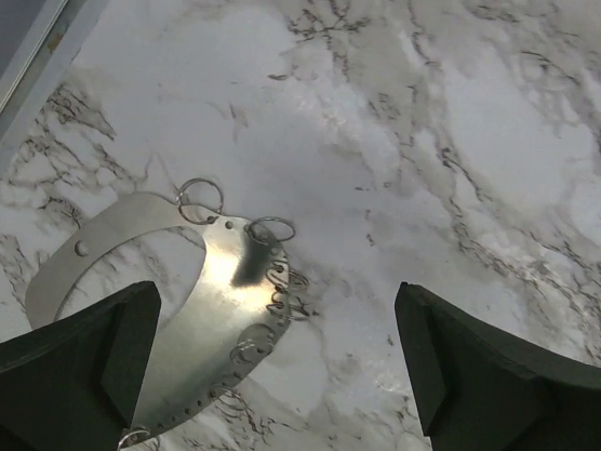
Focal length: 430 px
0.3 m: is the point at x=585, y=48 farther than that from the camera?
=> No.
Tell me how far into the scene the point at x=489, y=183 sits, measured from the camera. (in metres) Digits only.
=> 0.203
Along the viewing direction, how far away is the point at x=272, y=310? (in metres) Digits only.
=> 0.223
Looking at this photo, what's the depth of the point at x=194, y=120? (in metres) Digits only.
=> 0.214
